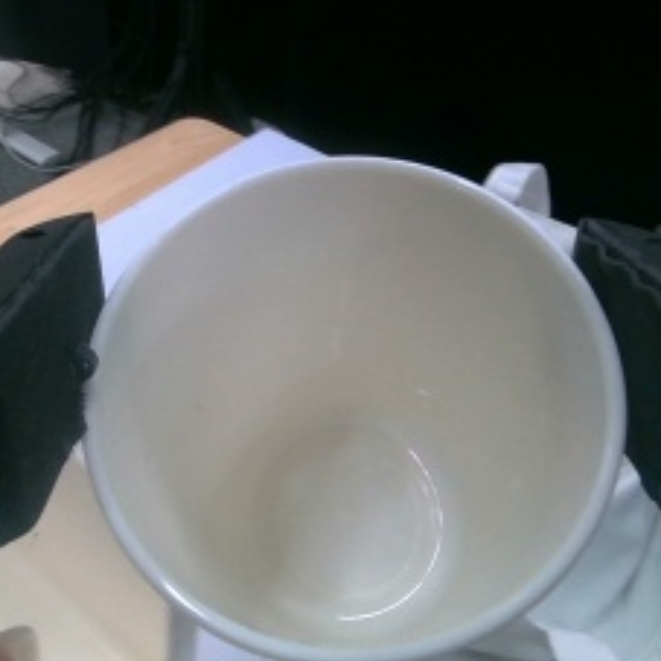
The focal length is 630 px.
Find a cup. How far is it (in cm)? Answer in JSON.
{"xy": [359, 414], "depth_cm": 13.1}
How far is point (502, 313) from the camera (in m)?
0.104
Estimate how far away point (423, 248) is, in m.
0.108
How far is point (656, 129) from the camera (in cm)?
109.3
